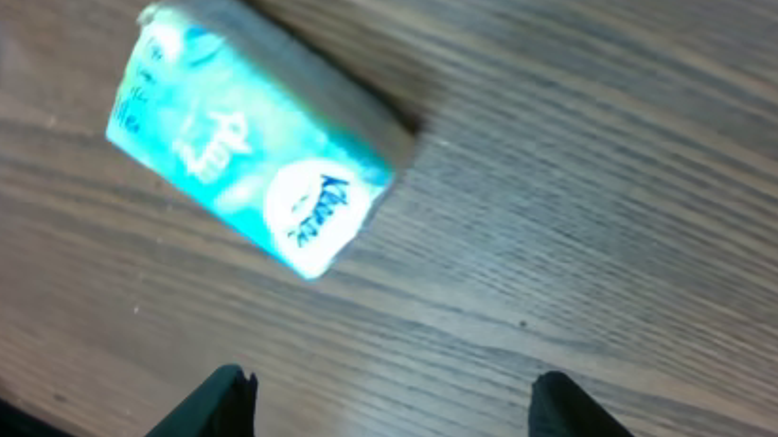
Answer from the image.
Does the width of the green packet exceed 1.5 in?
yes
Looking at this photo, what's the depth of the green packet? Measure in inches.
~6.0 in
